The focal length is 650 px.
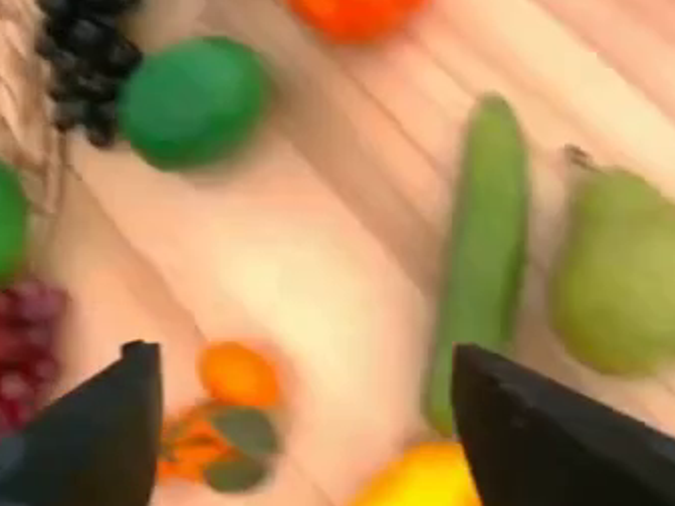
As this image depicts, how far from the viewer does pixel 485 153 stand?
0.326 m

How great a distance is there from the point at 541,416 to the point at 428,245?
0.901 feet

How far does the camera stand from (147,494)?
91mm

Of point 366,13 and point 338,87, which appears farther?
point 338,87

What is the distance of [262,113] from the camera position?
13.86 inches

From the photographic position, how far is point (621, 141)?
1.123 feet

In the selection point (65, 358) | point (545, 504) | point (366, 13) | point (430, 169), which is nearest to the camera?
point (545, 504)

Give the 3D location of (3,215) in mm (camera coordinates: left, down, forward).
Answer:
(192, -21, 353)

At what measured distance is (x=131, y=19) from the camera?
1.337ft

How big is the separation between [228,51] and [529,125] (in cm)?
16.1

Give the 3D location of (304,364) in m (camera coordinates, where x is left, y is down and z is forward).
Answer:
(0.020, 0.062, 0.362)

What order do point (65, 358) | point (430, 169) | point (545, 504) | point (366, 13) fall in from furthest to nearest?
point (65, 358), point (430, 169), point (366, 13), point (545, 504)

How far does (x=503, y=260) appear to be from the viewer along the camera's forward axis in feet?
1.039

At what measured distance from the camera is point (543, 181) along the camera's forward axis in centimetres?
34.7

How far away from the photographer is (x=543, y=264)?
34.3 cm

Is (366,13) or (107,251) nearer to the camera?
(366,13)

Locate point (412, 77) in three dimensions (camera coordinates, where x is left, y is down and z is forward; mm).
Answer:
(-40, -97, 367)

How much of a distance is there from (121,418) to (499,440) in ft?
0.169

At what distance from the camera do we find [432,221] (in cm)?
35.6

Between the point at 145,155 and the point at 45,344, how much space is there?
5.15 inches

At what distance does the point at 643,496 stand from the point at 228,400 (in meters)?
0.284

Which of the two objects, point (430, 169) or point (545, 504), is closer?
point (545, 504)

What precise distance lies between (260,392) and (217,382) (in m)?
0.022
